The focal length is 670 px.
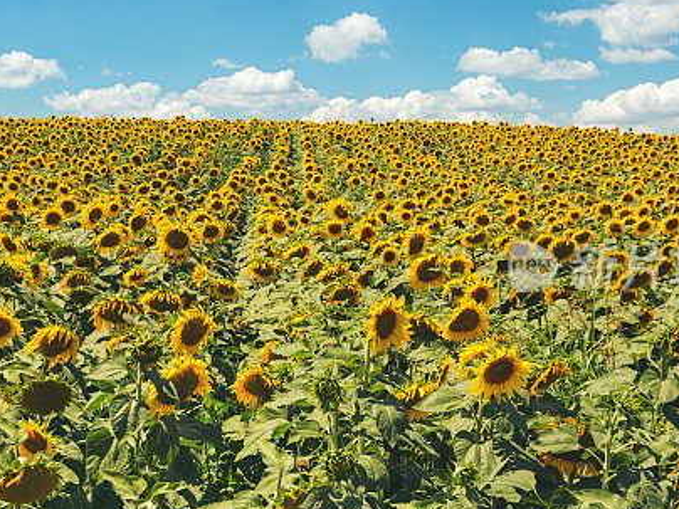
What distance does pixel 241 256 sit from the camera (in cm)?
1021

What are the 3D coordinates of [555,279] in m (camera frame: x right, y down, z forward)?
(2.47, 0.30, 8.58)

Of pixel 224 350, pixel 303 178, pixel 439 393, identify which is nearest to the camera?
pixel 439 393

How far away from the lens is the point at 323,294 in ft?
18.8

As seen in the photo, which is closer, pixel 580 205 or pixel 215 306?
pixel 215 306

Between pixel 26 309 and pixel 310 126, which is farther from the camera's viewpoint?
pixel 310 126

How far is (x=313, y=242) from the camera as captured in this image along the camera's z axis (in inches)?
358

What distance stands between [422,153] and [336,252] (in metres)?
15.2

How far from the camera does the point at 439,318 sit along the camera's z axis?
5253 millimetres

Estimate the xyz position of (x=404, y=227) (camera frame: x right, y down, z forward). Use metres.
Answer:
(1.00, -0.44, 11.43)

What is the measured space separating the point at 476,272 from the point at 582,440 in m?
3.47

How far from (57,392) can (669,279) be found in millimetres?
8789

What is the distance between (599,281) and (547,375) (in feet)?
16.8

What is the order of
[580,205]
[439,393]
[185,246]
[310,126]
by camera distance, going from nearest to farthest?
1. [439,393]
2. [185,246]
3. [580,205]
4. [310,126]

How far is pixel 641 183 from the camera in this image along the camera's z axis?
1754 cm

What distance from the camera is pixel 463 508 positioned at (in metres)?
3.06

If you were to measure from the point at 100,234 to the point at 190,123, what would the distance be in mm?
20979

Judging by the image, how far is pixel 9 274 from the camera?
178 inches

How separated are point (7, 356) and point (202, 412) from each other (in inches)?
55.8

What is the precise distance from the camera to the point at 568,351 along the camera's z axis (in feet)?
26.9

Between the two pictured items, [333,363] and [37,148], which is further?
[37,148]

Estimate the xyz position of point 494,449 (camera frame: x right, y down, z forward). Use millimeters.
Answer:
(763, 992, 3614)

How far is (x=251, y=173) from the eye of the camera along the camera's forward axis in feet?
59.0
